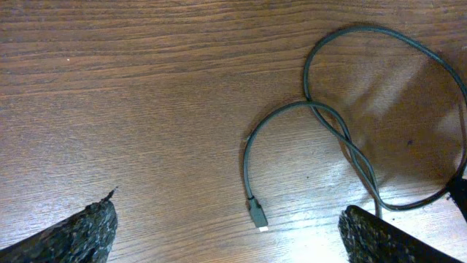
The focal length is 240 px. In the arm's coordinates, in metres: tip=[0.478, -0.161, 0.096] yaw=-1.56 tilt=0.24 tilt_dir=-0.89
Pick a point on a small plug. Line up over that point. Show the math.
Small plug: pixel (257, 212)
Going straight down, the gripper lands at: (209, 135)
Offset right in the picture ≈ 0.043 m
Offset up in the picture ≈ -0.079 m
Picture right, in the arm's axes = (cos(yaw), sin(yaw)) = (cos(-1.56), sin(-1.56)) = (0.011, -1.000)
Picture up, in the arm's axes = (-sin(yaw), cos(yaw)) = (1.000, 0.011)
Move = offset right * picture right + offset up * picture up = 0.043 * (0.011, -1.000) + (-0.079) * (1.000, 0.011) = (-0.079, -0.044) m
Goal = tip + move = (0.478, -0.161) + (-0.079, -0.044) = (0.399, -0.205) m
Distance to move = sqrt((-0.079)^2 + (-0.044)^2) = 0.090 m
Already lined up (within 0.02 m)? 0.090 >= 0.02, so no
